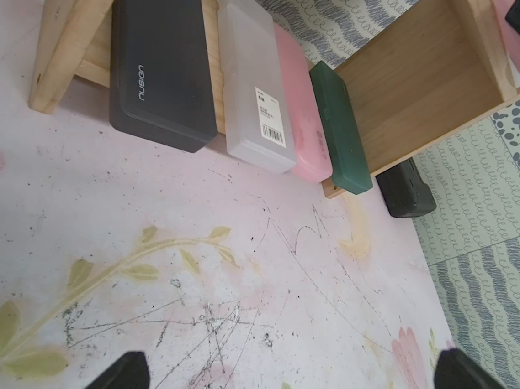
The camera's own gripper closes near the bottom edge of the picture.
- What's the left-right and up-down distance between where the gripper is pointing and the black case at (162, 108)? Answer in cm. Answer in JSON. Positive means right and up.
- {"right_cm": -8.6, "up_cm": 4.3}
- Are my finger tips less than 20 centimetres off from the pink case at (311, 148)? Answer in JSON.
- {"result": false}
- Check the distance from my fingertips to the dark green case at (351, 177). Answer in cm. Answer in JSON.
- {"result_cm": 32.6}
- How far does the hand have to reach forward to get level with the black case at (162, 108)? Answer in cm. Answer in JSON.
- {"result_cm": 14.3}
